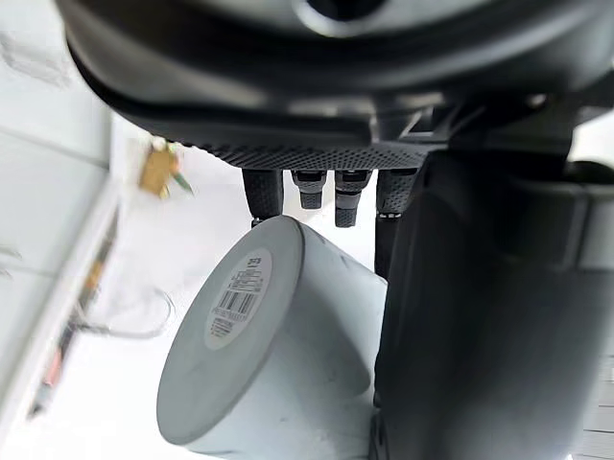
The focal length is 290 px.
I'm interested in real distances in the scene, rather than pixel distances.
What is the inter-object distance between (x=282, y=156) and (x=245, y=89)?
25 millimetres

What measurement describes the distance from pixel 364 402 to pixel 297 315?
0.031 metres

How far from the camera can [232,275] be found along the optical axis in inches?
4.14

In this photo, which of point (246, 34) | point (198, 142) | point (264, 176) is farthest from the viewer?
point (264, 176)

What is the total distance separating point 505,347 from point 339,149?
5.0 cm

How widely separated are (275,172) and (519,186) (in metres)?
0.104

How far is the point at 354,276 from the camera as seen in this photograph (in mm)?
89

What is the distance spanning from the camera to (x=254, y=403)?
67 millimetres

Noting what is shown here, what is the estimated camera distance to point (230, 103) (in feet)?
0.171

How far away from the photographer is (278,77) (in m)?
0.047

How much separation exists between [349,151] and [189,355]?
83 mm

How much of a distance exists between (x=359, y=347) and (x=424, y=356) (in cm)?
2.6

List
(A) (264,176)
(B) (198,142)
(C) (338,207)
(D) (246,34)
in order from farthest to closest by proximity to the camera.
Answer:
(C) (338,207) > (A) (264,176) > (B) (198,142) > (D) (246,34)

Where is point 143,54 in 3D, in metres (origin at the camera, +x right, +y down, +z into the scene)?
(-0.028, -0.030, 0.045)

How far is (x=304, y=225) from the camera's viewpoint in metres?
0.088

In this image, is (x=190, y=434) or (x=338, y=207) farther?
(x=338, y=207)

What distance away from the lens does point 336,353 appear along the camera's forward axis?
75 mm

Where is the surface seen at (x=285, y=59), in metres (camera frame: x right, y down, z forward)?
(-0.006, -0.029, 0.045)

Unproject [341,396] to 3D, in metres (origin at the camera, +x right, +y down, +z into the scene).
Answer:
(0.005, 0.040, 0.075)

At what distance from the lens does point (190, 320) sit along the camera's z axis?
11.2 cm

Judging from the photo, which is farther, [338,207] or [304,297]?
[338,207]

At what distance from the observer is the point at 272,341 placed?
0.225 ft

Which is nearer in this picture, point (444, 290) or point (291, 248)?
point (444, 290)
